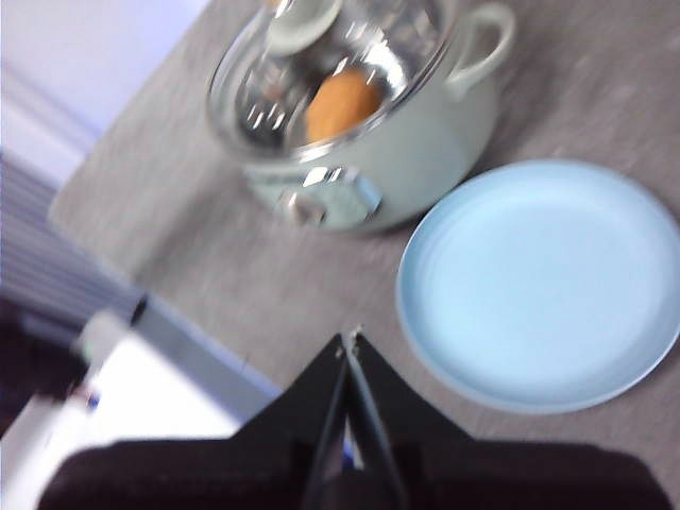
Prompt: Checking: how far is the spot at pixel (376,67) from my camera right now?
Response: 48.4 centimeters

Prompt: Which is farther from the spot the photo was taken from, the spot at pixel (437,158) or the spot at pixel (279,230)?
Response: the spot at pixel (279,230)

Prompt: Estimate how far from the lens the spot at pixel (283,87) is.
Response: 49.4 centimeters

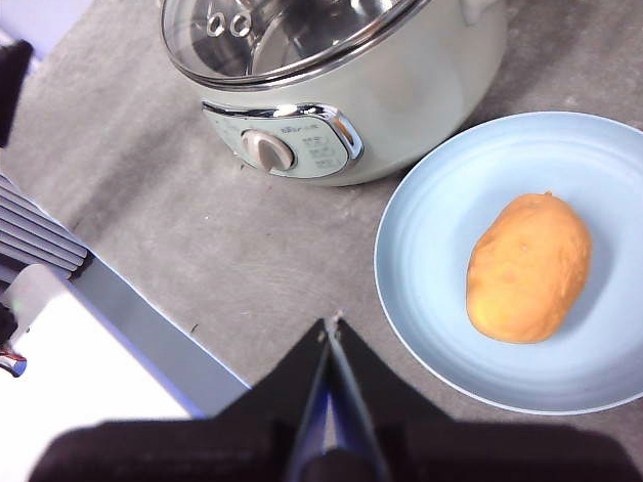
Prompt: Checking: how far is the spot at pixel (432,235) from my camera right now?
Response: 33.4 centimeters

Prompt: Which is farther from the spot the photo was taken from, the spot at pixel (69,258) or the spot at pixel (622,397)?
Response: the spot at pixel (69,258)

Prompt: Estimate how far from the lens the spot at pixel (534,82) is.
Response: 35.8 centimeters

